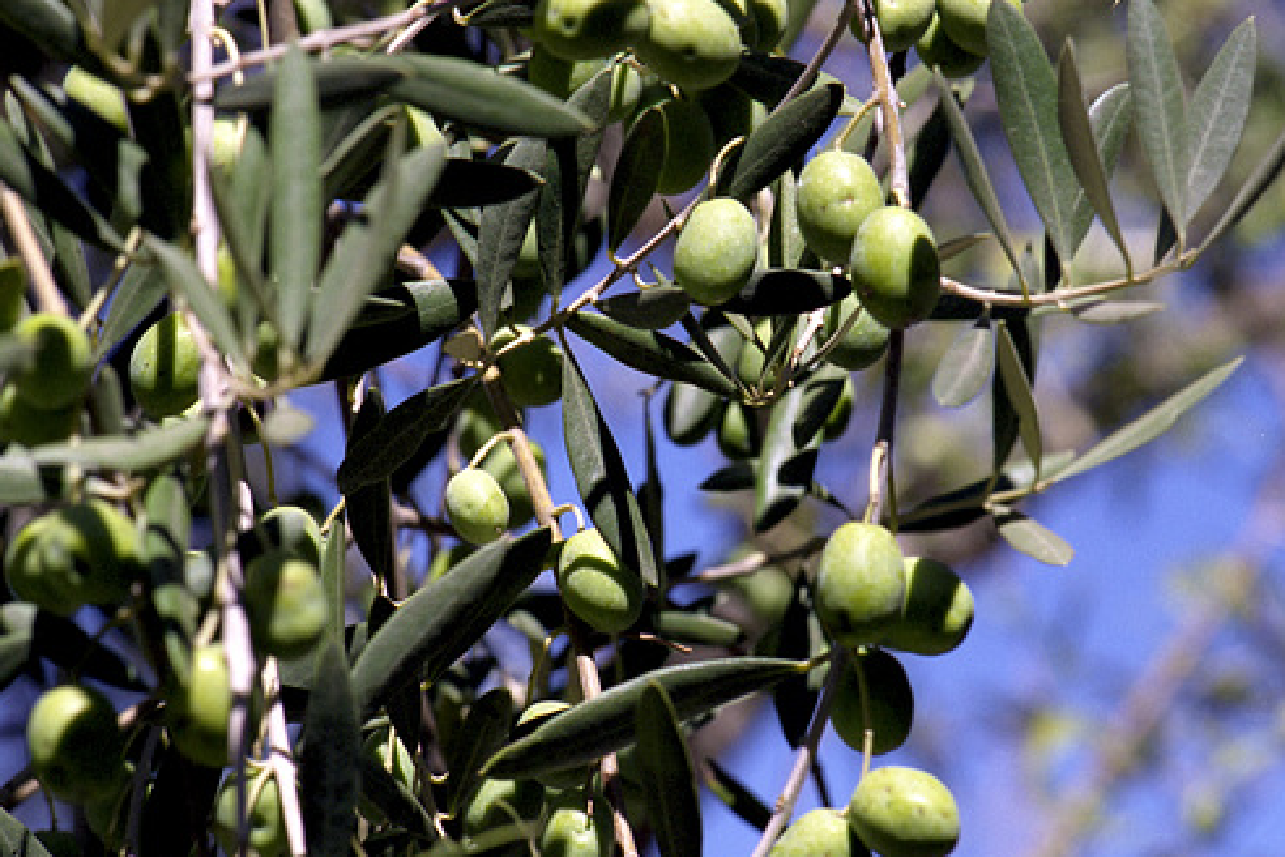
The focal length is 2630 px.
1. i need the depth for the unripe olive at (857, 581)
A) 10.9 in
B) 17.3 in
B
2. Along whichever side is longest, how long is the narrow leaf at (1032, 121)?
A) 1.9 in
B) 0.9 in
A
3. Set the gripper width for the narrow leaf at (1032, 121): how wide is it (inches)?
0.4 in
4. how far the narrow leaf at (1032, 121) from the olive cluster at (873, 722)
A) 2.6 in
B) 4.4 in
B
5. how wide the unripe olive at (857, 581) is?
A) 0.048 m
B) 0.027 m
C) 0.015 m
C
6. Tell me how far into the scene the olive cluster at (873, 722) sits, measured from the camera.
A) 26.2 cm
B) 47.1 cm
B
